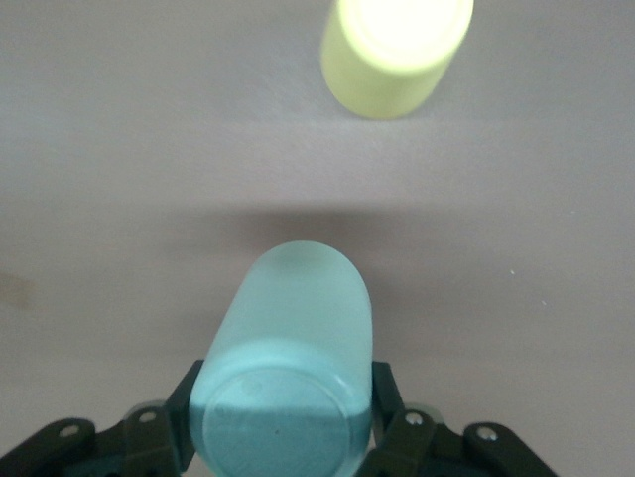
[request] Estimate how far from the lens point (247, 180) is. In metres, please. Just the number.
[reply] 0.255
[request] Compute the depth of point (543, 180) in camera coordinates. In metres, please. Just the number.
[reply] 0.250
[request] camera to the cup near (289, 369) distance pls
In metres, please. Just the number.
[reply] 0.111
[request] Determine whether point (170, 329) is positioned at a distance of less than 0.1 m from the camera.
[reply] no
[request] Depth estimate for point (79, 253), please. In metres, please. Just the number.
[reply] 0.268
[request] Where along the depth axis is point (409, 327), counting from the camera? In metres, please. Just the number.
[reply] 0.271
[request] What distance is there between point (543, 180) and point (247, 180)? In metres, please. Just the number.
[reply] 0.194
